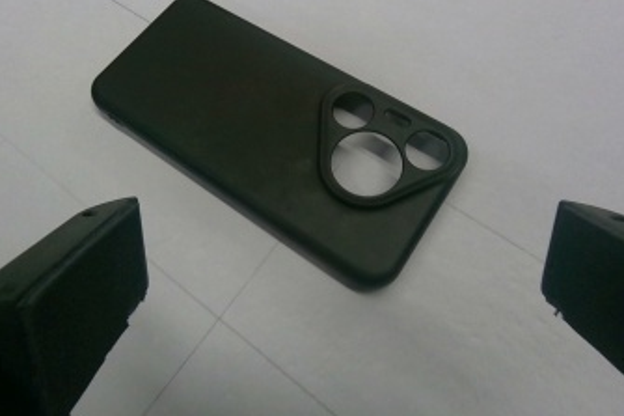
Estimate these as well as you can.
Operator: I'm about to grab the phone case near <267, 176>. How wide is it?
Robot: ~7.6cm
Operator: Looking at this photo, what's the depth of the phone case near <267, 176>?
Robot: ~16.9cm
